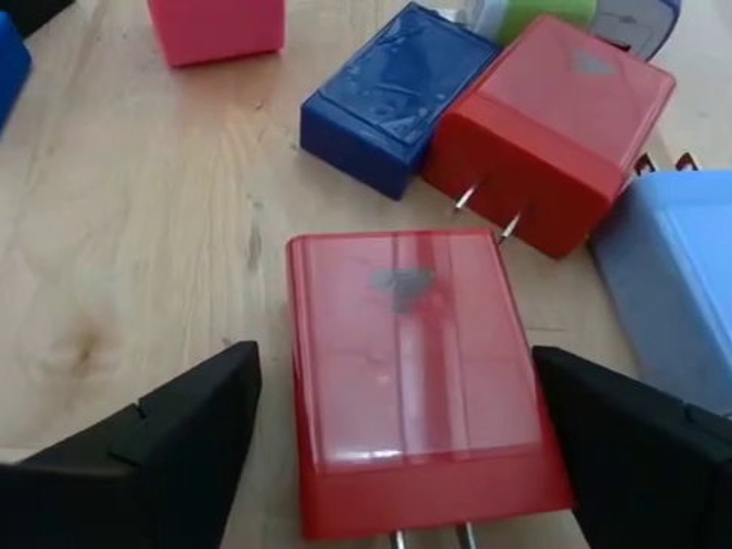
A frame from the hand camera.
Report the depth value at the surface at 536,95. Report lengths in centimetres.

approximately 12.7 centimetres

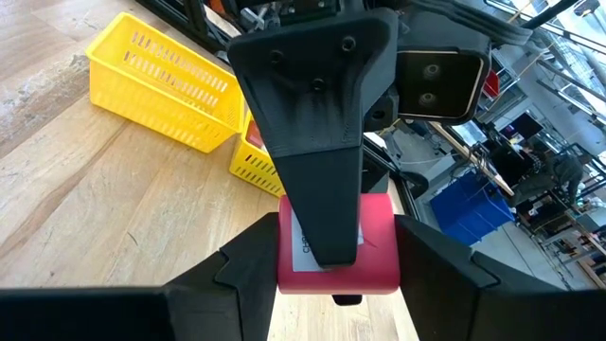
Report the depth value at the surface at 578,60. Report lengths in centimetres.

approximately 398.0 centimetres

